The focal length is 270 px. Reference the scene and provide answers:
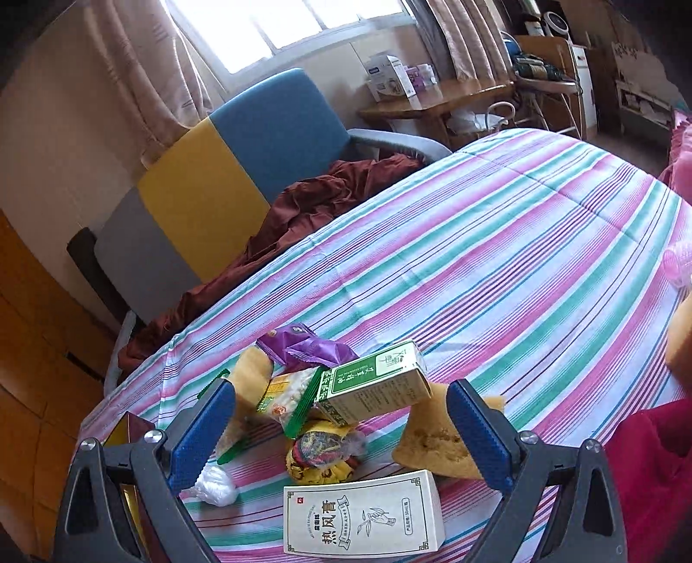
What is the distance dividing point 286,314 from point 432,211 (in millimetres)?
245

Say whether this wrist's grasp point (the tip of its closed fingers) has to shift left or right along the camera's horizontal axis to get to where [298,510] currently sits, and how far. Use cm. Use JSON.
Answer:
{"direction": "left", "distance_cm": 2.8}

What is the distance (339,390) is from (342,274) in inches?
7.93

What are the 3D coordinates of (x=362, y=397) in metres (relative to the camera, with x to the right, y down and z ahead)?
(0.014, 0.060, 0.160)

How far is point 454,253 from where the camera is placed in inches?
10.93

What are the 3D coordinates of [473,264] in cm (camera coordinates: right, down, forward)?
(14.2, -4.0, 25.7)

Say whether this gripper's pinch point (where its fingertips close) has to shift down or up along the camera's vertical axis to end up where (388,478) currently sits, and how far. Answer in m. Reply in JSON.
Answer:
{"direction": "down", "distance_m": 0.064}

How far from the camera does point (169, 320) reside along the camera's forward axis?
0.533 metres

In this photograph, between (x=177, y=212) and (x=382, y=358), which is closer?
(x=382, y=358)

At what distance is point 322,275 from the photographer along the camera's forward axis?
14.14 inches

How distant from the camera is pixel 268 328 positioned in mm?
341

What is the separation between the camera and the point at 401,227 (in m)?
0.349

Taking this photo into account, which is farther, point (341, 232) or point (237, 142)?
point (237, 142)

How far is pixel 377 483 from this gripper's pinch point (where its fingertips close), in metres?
0.071

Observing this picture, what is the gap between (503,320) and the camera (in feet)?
0.669

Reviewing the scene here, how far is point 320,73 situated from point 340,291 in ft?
3.829

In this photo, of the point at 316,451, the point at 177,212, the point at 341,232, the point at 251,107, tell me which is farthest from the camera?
the point at 177,212

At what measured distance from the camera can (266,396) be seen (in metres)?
0.221

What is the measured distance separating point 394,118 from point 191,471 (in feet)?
3.441

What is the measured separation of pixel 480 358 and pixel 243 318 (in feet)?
1.058

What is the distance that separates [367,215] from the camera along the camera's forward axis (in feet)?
1.318

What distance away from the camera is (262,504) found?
0.609ft

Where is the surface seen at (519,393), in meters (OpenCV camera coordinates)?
(0.135, 0.069, 0.159)

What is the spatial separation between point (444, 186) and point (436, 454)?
373 millimetres

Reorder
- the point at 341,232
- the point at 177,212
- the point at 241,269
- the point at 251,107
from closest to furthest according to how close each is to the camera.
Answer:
the point at 341,232 → the point at 241,269 → the point at 251,107 → the point at 177,212

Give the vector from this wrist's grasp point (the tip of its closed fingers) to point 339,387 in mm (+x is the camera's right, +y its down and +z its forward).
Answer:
(-2, 19, 38)

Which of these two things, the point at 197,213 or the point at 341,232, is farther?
the point at 197,213
